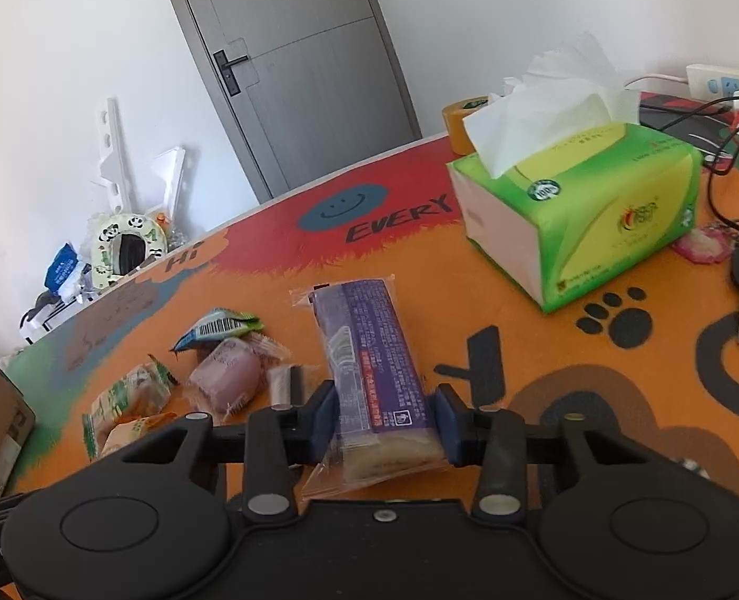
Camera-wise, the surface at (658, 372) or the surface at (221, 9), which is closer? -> The surface at (658, 372)
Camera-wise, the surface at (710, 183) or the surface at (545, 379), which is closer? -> The surface at (545, 379)
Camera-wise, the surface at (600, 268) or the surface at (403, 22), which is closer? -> The surface at (600, 268)
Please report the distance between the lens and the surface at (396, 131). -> About 180.5 cm
